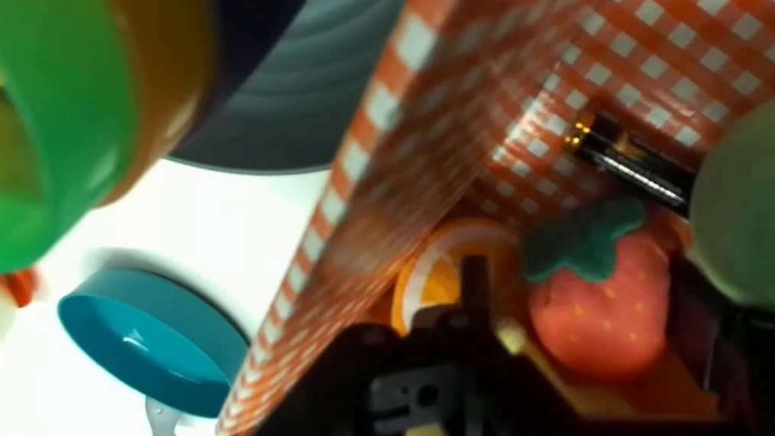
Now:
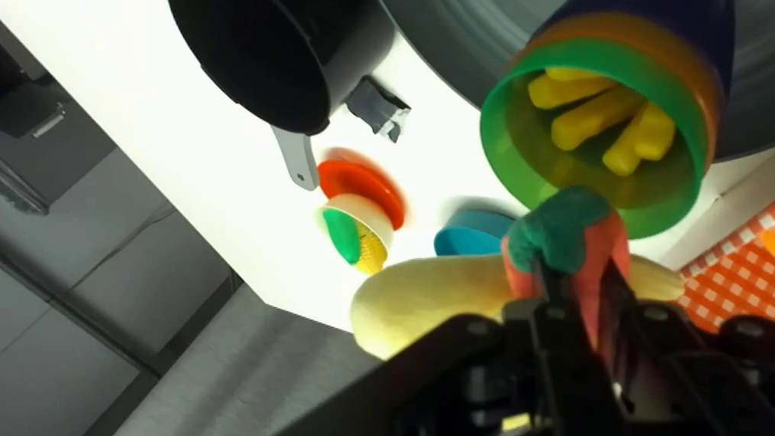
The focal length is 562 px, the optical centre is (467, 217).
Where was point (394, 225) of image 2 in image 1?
[19, 302]
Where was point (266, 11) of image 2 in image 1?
out of view
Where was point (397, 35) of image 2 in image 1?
out of view
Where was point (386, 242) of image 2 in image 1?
out of view
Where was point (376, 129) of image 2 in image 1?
out of view
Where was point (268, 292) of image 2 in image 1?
out of view
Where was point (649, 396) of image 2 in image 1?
on the gripper
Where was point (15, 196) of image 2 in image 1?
out of view
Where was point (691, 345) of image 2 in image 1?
on the gripper
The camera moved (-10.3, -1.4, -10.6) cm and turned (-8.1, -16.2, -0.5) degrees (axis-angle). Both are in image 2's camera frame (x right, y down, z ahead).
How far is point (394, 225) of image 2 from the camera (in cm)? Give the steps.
Match in image 1: (19, 302)
Lens distortion: small
With the camera's turn undone = (19, 302) rotated by (8.1, 16.2, 0.5) degrees = (238, 212)
Disparity in x = 238 − 394 = -156 px
Pixels from centre = 238 − 467 = -229 px
Depth = (focal length × move right − pixels from centre × move ahead) / disparity = (562 × (-10.3) − (-229) × (-10.6)) / (-156) = (-5788.6 − 2427.4) / (-156) = -8216 / (-156) = 52.7 cm
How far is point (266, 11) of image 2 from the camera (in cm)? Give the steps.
Match in image 1: out of view, so can't triangulate
Depth by eye ≈ 37.4 cm
